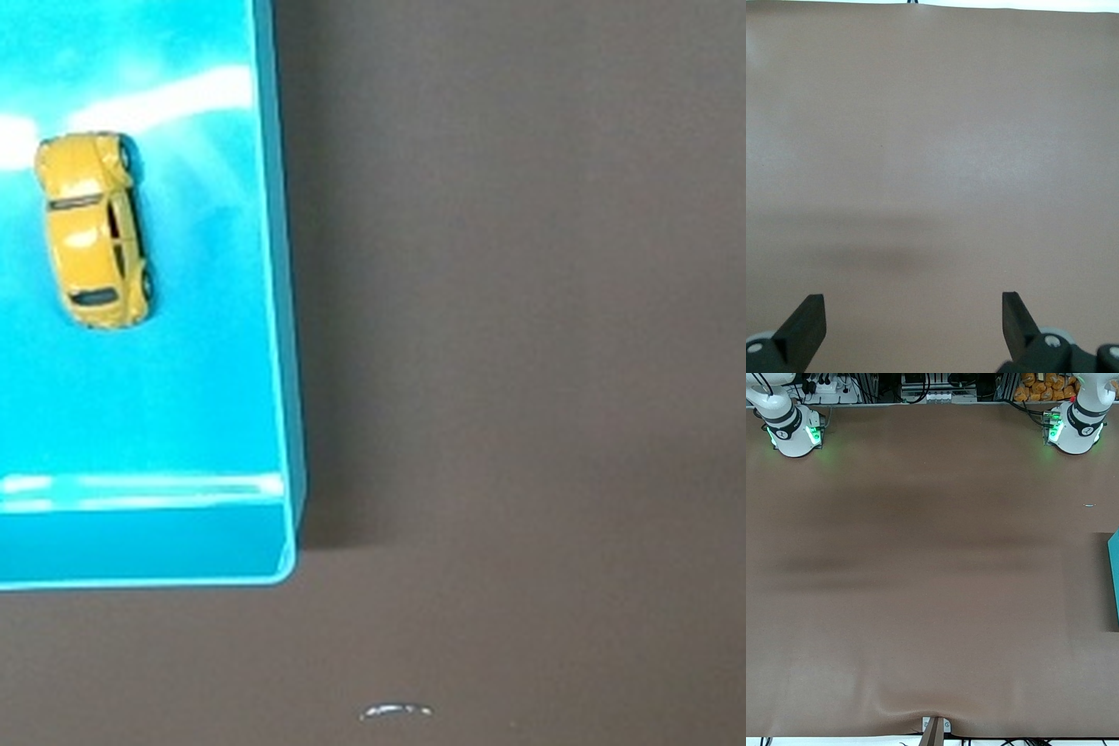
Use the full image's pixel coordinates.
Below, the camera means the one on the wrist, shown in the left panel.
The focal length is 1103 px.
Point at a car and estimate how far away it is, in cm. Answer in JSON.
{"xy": [97, 231], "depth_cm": 57.1}
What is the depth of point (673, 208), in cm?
59.1
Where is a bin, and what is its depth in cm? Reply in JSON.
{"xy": [279, 296], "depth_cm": 53.2}
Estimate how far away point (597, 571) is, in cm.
63.8
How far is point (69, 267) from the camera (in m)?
0.57
